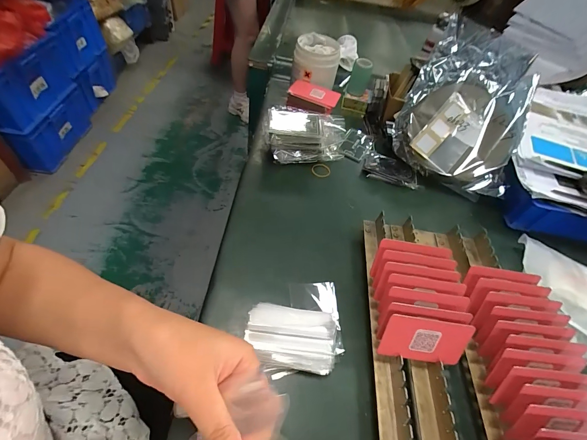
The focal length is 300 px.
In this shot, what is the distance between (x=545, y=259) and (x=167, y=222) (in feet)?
4.154

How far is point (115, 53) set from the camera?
177.4 centimetres

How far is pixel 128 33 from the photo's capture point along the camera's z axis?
6.229 feet

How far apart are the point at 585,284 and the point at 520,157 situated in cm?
21.4

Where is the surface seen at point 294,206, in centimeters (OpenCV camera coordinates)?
(0.2, -2.1, 46.7)

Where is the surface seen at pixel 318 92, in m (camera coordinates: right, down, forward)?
(0.051, -0.258, 0.595)

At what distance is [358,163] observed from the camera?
54.5 centimetres

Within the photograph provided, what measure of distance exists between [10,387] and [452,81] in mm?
665

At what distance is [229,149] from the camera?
1676mm

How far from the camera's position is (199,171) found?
1535mm

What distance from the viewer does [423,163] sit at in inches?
20.18

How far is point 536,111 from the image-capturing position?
1.959 feet

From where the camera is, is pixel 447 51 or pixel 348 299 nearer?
pixel 348 299

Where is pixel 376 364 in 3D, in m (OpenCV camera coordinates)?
(0.089, 0.155, 0.317)

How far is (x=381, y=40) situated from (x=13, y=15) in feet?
4.180

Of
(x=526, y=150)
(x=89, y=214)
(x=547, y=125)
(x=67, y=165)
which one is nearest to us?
(x=526, y=150)

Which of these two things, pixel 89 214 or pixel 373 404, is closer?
pixel 373 404

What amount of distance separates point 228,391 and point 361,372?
0.177 meters

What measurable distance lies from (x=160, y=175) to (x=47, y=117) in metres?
0.517

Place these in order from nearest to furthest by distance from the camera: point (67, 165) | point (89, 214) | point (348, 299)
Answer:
point (348, 299)
point (89, 214)
point (67, 165)

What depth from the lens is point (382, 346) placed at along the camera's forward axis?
307 millimetres

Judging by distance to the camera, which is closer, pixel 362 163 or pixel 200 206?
pixel 362 163

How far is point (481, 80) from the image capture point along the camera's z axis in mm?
507
